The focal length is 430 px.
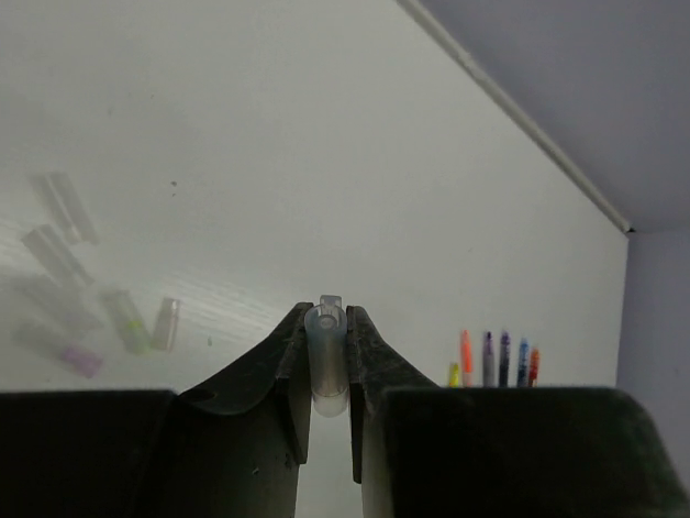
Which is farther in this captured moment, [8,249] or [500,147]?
[500,147]

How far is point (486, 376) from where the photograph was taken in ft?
1.57

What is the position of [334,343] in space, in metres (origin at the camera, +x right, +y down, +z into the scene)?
(-0.003, 0.024, 0.122)

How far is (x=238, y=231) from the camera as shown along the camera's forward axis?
307mm

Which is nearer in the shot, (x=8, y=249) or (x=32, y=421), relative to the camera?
(x=32, y=421)

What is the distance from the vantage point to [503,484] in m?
0.03

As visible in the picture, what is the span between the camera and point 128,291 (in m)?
0.26

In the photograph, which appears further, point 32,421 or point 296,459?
point 296,459

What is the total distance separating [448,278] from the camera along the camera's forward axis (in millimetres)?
449

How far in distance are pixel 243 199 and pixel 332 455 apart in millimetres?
215

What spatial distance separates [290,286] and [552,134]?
0.47m

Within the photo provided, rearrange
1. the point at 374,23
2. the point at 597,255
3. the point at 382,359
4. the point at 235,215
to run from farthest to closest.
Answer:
the point at 597,255, the point at 374,23, the point at 235,215, the point at 382,359

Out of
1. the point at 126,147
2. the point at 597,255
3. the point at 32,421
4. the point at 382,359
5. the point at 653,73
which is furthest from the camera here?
the point at 597,255

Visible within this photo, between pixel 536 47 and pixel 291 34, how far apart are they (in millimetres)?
289

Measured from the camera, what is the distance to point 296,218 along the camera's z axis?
0.34 metres

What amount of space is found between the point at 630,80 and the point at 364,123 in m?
0.33

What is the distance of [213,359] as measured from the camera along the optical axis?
0.29 metres

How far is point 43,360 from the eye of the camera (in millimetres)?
230

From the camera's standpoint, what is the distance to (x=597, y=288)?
68.4 centimetres

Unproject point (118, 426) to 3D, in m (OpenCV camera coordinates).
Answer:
(-0.017, 0.013, 0.032)

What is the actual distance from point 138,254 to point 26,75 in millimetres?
112

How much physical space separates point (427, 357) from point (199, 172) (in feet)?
0.90

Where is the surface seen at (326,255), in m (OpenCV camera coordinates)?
(-0.015, -0.003, 0.354)
